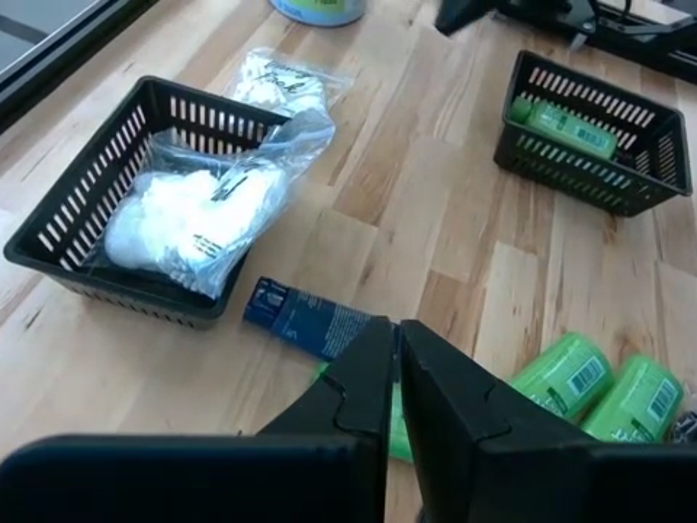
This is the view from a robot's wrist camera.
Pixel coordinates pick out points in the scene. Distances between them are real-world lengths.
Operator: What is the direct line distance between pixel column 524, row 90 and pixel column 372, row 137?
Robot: roughly 16.0cm
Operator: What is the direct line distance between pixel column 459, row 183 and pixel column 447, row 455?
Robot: roughly 34.7cm
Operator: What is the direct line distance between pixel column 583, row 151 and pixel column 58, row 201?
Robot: roughly 36.4cm
